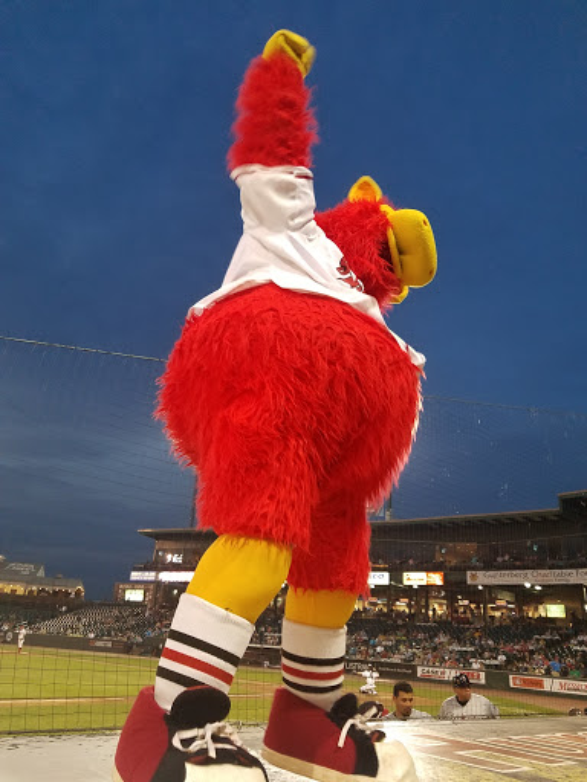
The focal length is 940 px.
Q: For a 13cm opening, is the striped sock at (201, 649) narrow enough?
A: no
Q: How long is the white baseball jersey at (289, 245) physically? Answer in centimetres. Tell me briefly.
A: I'd put the white baseball jersey at (289, 245) at 85cm.
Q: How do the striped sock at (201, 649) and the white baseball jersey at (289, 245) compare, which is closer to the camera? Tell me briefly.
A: Should be the striped sock.
